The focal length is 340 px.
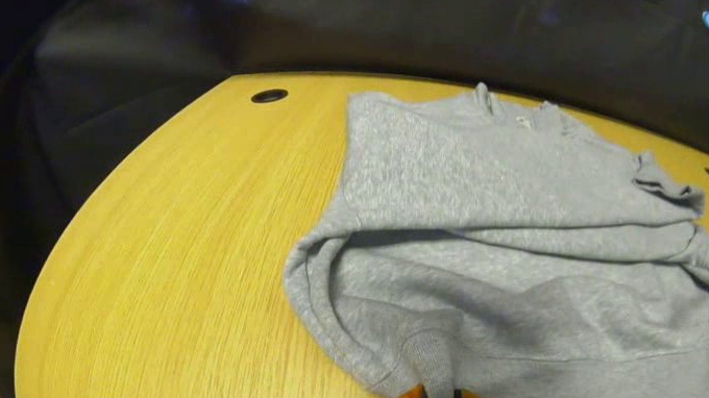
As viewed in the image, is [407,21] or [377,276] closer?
[377,276]

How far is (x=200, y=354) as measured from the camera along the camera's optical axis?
140 millimetres

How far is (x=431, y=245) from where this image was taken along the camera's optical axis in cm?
17.1

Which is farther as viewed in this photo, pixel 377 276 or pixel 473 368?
pixel 377 276

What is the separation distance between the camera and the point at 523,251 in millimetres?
165

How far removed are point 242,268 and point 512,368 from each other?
0.156m

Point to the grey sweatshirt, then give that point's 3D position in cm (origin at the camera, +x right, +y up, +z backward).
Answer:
(499,263), at (7.6, -3.8, -16.1)

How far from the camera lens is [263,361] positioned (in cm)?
13.6

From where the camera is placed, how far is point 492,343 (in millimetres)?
128

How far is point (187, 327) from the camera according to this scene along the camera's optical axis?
15.4cm

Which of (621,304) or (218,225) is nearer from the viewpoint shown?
(621,304)

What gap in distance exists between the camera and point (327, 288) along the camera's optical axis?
15.1 cm

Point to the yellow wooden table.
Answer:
(155, 294)

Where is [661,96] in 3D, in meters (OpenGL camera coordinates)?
(0.475, 0.235, -0.357)

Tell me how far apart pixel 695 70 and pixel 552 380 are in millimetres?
622

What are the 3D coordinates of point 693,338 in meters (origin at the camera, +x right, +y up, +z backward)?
(0.196, -0.086, -0.102)

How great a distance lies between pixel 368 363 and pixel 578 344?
10.3 cm

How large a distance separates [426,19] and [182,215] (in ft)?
1.288

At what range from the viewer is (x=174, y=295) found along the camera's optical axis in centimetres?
17.4
